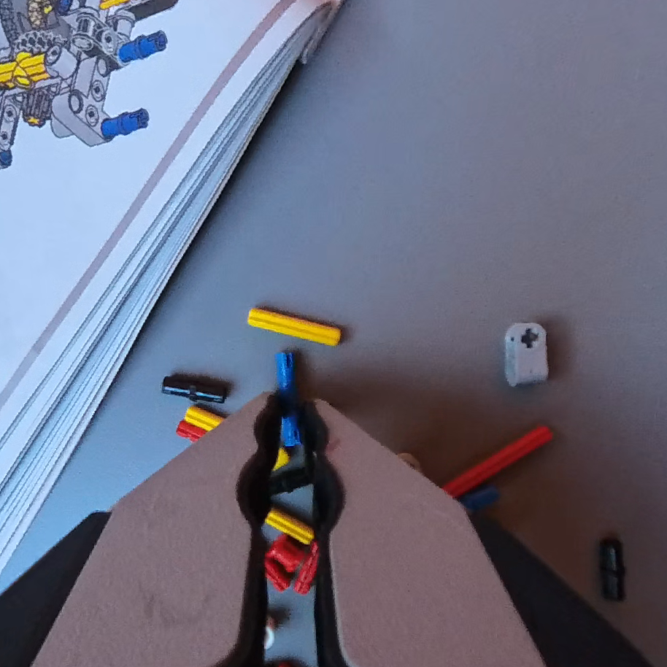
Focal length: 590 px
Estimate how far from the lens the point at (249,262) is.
15.5 centimetres

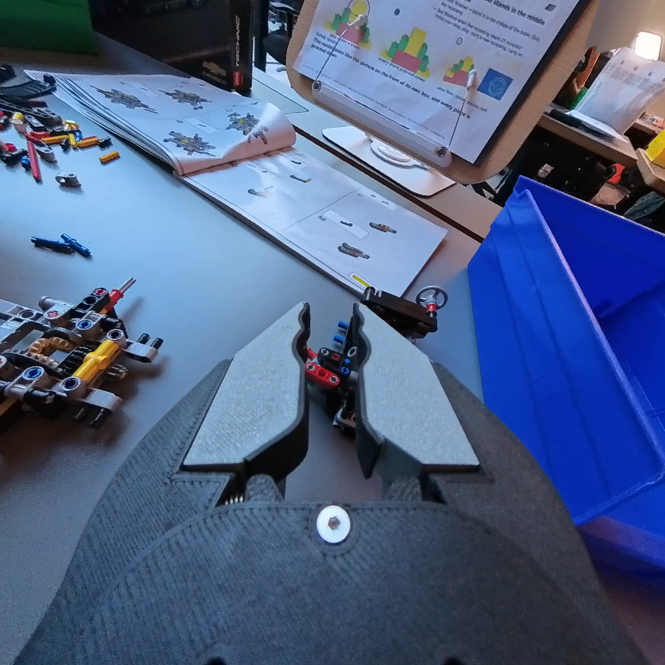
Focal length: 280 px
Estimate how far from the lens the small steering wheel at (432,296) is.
21.2 centimetres

